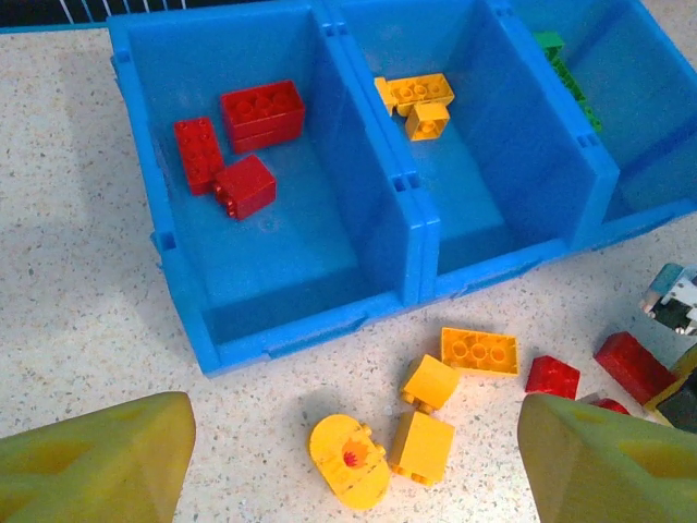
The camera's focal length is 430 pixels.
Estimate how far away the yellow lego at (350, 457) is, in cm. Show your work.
Real span ≈ 6.3 cm
Edges: (324, 418), (379, 501)
Apparent span = √((379 - 324)² + (501 - 418)²) = 100 px
Distance from the camera = focal length · real span / apparent span = 430 · 6.3 / 100 = 27.1 cm
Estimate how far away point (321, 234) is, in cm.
36.7
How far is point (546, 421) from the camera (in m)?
0.081
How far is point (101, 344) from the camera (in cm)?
30.7
